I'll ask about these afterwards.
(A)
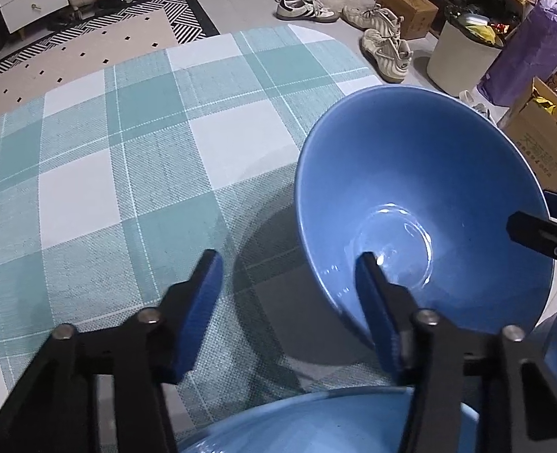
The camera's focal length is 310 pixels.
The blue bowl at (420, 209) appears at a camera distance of 22.3 centimeters.
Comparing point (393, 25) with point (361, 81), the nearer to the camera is point (361, 81).
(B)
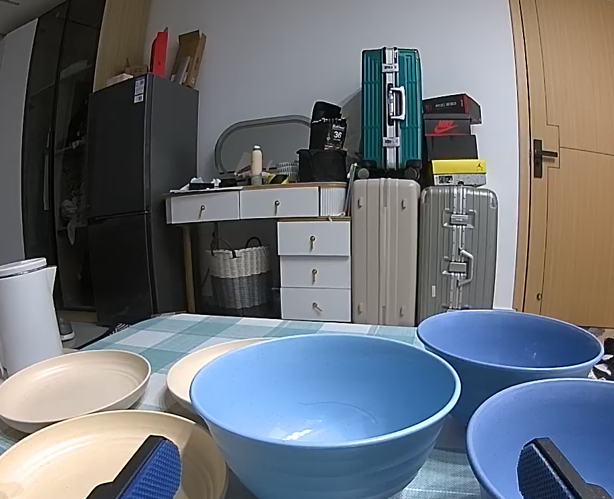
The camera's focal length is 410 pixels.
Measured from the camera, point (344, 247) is 208.6 centimeters away.
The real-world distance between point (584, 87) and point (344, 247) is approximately 192.8 centimeters.
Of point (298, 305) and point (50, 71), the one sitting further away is point (50, 71).
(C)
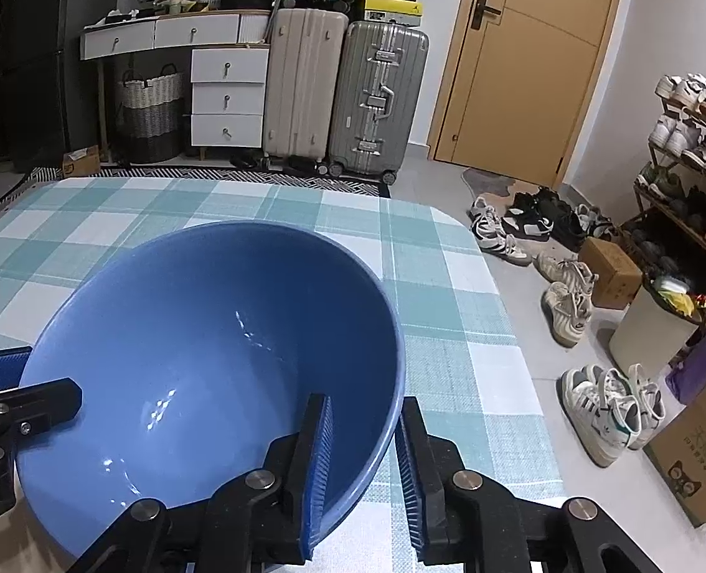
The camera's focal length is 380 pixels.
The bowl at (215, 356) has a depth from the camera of 19.3 centimeters.
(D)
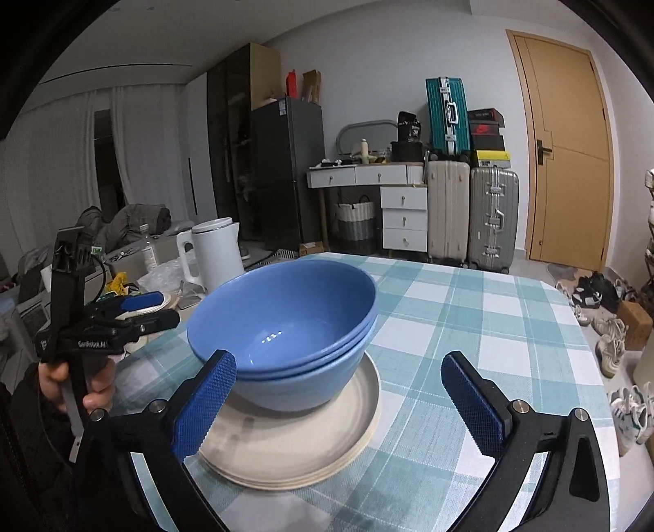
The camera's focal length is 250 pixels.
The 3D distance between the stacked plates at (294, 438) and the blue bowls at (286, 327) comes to 13.3 centimeters.
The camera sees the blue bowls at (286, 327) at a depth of 29.9 centimeters.
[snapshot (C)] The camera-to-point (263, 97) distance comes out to 167.1 centimeters.
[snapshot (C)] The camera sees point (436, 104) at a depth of 218.4 centimeters.
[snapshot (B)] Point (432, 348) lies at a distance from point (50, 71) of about 369.6 centimeters.
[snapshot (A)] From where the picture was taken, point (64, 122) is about 25.1 centimeters away.
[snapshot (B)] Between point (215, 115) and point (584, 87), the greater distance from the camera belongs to point (215, 115).
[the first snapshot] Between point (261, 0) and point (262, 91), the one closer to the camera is point (262, 91).
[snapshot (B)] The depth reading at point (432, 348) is 33.7 centimeters.
